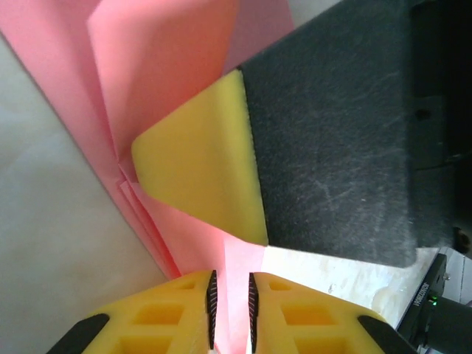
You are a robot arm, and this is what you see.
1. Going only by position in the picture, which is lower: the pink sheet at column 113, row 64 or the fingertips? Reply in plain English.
The fingertips are lower in the picture.
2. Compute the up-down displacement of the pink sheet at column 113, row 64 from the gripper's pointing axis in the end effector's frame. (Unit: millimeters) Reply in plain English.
It's 66 millimeters up.
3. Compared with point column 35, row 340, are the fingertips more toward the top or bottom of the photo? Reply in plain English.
The fingertips are closer to the top edge than point column 35, row 340.
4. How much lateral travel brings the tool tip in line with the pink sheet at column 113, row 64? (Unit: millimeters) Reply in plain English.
Probably 32 millimeters to the left.
